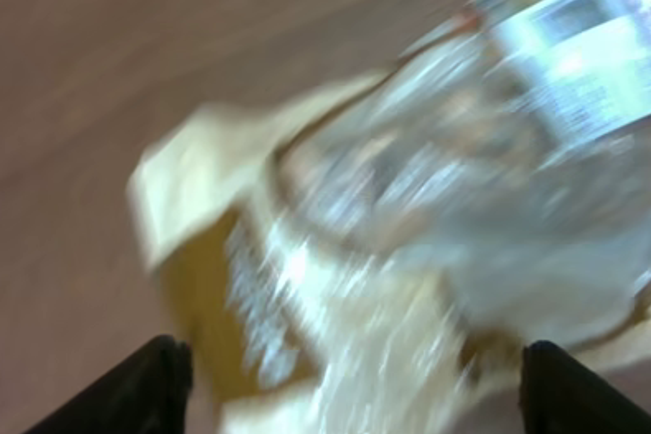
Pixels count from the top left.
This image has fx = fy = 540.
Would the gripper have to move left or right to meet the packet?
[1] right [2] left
1
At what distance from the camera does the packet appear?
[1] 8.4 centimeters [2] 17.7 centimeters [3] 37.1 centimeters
2
